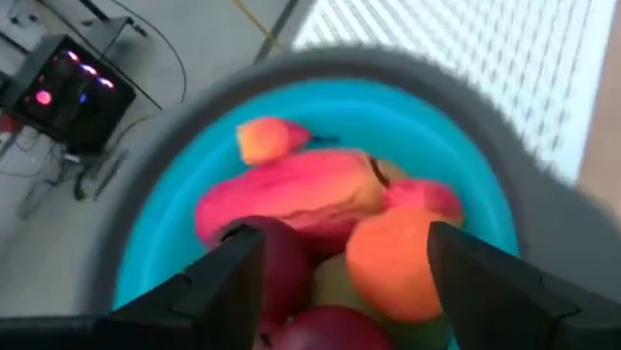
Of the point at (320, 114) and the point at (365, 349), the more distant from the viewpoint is the point at (320, 114).
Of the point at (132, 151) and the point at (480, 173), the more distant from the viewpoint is the point at (132, 151).
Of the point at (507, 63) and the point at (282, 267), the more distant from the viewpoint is the point at (507, 63).
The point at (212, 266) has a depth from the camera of 7.8 cm.
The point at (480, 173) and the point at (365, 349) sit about 7.6 cm from each other.
